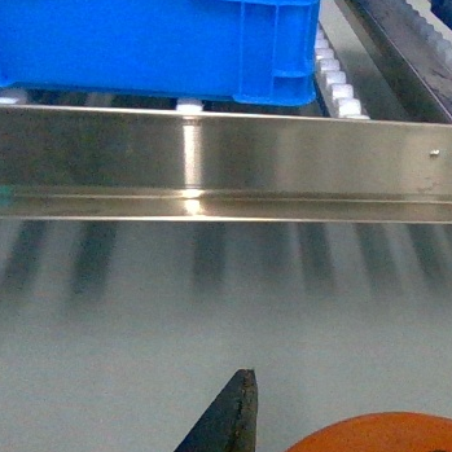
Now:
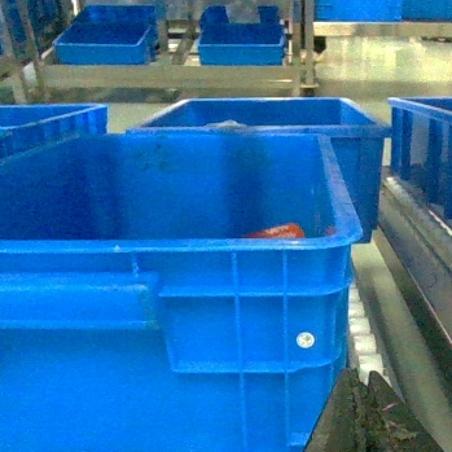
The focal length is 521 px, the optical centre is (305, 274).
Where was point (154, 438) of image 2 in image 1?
[168, 64]
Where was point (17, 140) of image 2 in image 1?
out of view
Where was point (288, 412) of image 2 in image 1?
[275, 42]
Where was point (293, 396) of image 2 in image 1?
[279, 30]
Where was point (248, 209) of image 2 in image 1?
out of view
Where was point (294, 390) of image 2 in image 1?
[281, 24]
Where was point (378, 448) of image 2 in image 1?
on the gripper
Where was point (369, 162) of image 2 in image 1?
out of view
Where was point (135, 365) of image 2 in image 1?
out of view
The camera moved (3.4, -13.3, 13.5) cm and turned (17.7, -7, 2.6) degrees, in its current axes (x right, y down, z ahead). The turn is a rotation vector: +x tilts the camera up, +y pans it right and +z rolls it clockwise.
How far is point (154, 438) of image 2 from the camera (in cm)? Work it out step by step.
Match in image 1: (168, 64)
Lens distortion: small
With the camera's turn undone = (168, 64) rotated by (-17.7, 7, -2.6) degrees = (237, 242)
Parallax in y = 242 - 438 = -196 px
Pixels from centre = 242 - 274 = -32 px
Depth = (focal length × move down - pixels from centre × move ahead) / parallax = (521 × (-13.3) - (-32) × 13.5) / (-196) = (-6929.3 - (-432)) / (-196) = -6497.3 / (-196) = 33.1 cm
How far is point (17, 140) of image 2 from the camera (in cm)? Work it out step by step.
Match in image 1: out of view, so can't triangulate
Depth by eye ≈ 70.9 cm
